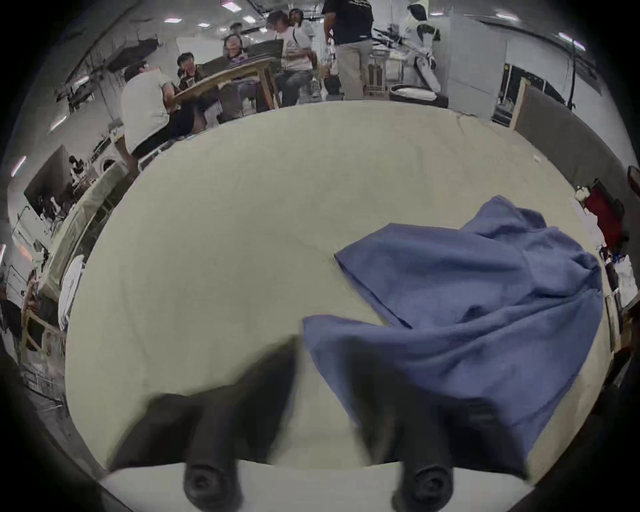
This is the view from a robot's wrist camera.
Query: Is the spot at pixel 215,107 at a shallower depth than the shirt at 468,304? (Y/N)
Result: N
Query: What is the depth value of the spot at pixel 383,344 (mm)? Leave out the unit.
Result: 127
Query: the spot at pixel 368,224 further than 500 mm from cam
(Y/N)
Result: N
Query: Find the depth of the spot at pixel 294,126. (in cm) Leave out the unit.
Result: 44.4
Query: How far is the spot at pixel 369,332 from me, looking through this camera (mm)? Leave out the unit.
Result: 132
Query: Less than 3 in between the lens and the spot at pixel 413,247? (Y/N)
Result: N
